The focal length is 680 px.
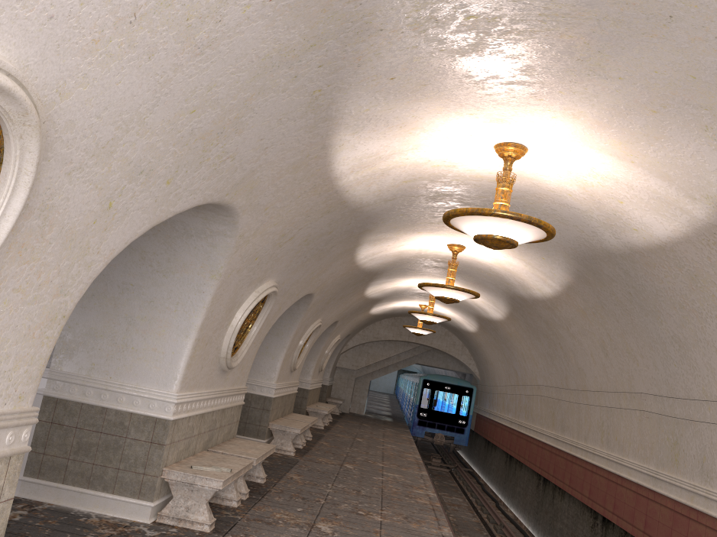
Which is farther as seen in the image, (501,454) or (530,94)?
(501,454)

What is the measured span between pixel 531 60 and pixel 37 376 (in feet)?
12.0

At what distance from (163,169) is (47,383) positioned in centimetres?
366

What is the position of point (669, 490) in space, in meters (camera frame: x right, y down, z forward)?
(3.75, 2.67, 8.10)

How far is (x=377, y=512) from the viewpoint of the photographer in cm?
884

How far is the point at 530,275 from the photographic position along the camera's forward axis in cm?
1087

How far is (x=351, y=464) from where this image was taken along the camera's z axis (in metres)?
12.8

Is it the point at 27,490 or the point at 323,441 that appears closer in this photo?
the point at 27,490

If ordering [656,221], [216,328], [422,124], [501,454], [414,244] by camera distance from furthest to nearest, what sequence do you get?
[501,454], [414,244], [216,328], [656,221], [422,124]

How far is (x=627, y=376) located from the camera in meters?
9.49

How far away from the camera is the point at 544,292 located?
437 inches

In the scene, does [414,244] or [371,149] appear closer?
[371,149]

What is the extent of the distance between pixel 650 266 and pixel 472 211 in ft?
8.63

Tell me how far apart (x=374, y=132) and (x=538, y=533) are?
11.4 m

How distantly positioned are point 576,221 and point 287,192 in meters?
3.44

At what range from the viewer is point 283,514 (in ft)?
25.5

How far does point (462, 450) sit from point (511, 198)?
73.7ft

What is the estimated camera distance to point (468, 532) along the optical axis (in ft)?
46.5

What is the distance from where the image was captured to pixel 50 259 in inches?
140

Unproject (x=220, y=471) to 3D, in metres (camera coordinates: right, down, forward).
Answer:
(-1.40, 2.07, 6.92)

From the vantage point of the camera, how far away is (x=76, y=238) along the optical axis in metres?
3.70

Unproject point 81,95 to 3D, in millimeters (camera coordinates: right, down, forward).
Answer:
(-1204, -751, 2967)

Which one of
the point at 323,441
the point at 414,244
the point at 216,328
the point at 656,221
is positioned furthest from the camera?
the point at 323,441
